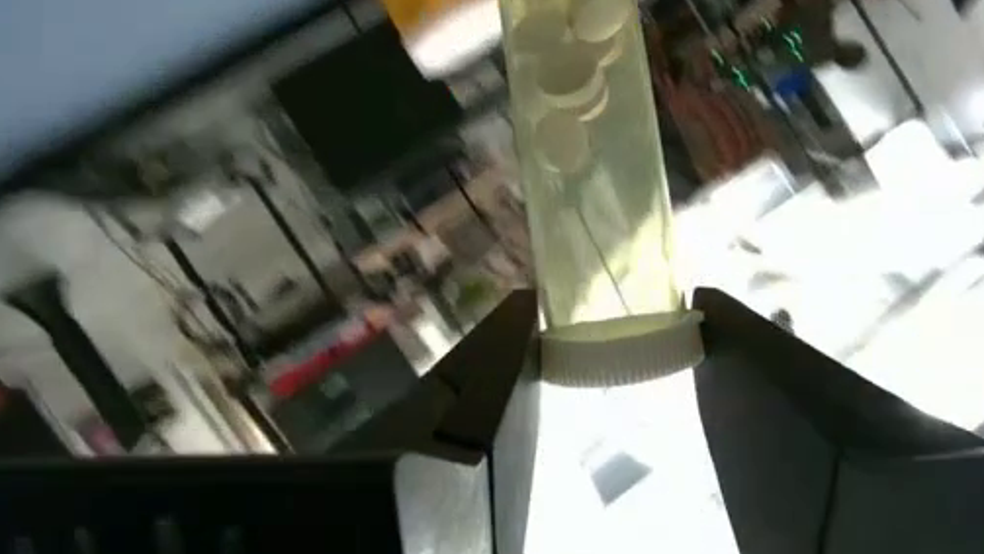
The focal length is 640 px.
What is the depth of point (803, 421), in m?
0.067
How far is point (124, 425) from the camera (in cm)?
295.9
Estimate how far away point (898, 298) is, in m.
3.391
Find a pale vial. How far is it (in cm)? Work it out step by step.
Pixel: (585, 141)
Endpoints: (520, 181), (664, 164)
Size in the image = sqrt((664 - 520)^2 + (181 - 164)^2) = 145 px
Physical size: about 2.2 cm
Depth = focal length * physical size / size in the image = 640 * 2.2 / 145 = 9.7 cm
